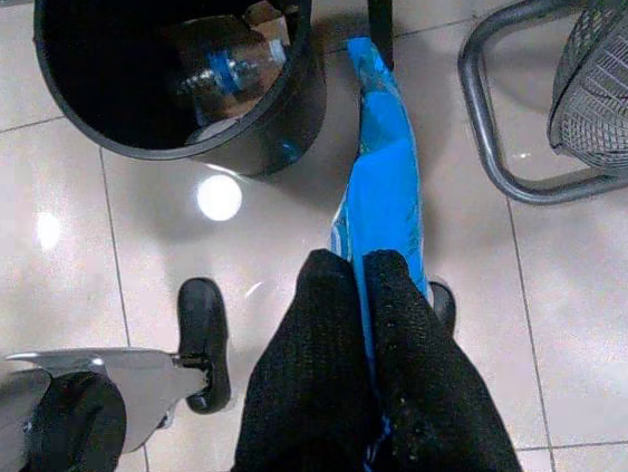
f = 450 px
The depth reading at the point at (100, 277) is 682 millimetres.
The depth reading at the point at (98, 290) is 682 millimetres.
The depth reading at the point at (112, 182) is 678 millimetres.
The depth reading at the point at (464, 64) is 574 millimetres.
